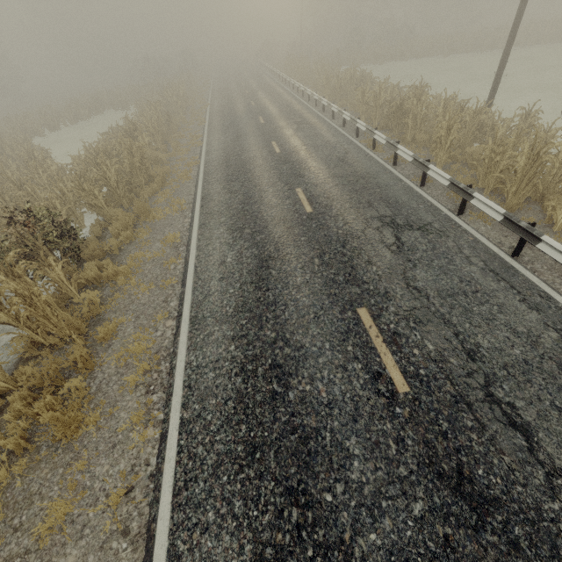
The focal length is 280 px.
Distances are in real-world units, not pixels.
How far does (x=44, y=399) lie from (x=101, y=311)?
2.23 metres

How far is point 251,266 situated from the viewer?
7.07m

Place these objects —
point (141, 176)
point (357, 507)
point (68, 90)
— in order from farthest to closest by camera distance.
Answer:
1. point (68, 90)
2. point (141, 176)
3. point (357, 507)

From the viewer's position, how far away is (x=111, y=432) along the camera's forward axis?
15.4ft

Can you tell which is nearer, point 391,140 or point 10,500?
point 10,500

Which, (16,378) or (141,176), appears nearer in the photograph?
(16,378)

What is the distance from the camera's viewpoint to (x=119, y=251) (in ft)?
29.1

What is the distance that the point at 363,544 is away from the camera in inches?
123

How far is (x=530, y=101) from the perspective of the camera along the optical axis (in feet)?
55.7

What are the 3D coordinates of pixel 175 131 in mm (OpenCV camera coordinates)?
(-7078, -10015, 18797)

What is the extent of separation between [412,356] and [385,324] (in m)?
0.74

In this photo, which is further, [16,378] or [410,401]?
[16,378]

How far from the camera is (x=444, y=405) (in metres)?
4.07

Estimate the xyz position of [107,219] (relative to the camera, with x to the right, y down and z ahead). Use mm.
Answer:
(-6509, -2291, 10547)

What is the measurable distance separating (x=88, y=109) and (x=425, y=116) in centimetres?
3347

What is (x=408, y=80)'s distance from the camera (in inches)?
1037

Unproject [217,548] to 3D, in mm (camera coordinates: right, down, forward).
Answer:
(-750, 3150, 3311)

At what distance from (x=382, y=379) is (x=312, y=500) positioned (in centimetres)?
194

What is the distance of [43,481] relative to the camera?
427 centimetres

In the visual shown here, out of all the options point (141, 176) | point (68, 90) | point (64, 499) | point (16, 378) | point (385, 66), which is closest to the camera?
point (64, 499)

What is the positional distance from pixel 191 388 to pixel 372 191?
25.7ft
